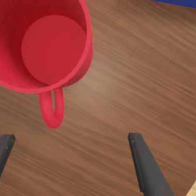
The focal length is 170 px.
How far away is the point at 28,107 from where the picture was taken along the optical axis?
0.204 metres

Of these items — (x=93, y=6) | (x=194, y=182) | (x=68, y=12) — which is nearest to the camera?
(x=68, y=12)

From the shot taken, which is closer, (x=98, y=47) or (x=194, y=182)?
(x=98, y=47)

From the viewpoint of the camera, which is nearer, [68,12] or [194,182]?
[68,12]

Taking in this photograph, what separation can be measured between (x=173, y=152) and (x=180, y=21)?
162 mm

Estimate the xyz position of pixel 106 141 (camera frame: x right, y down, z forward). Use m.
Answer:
(0.011, 0.056, 0.210)

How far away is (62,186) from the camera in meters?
0.216

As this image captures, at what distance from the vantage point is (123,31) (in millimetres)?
196

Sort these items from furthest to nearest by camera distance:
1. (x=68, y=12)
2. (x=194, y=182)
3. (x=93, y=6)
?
(x=194, y=182) > (x=93, y=6) > (x=68, y=12)

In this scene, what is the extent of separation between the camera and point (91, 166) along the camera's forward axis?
0.213 metres

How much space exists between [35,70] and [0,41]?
0.052 m

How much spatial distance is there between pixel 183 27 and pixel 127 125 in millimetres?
135

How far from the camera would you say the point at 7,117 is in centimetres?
20.5

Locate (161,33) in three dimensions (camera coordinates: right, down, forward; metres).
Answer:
(0.075, -0.077, 0.197)

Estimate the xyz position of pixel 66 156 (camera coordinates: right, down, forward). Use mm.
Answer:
(-41, 74, 211)

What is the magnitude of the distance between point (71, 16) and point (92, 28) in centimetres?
2.8

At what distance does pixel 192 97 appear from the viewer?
0.206 metres

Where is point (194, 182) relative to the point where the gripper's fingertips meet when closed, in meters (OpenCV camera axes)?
(0.142, 0.086, 0.112)

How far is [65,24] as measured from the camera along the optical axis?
0.190m

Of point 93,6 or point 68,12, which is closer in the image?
point 68,12

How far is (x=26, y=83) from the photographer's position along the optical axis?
0.491ft

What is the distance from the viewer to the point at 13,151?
209 mm

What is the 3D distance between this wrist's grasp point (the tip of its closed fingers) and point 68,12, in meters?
0.131

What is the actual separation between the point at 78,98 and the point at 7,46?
0.094 m

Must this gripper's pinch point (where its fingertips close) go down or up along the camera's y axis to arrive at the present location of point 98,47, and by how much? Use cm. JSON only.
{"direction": "up", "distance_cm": 8.4}

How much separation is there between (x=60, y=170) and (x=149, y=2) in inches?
9.17
